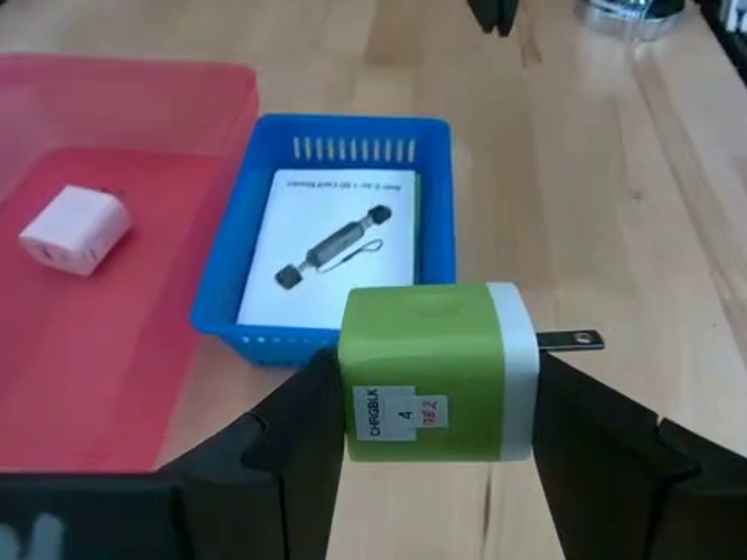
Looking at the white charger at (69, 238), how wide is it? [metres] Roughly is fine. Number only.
0.06
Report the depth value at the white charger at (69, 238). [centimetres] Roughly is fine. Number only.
28
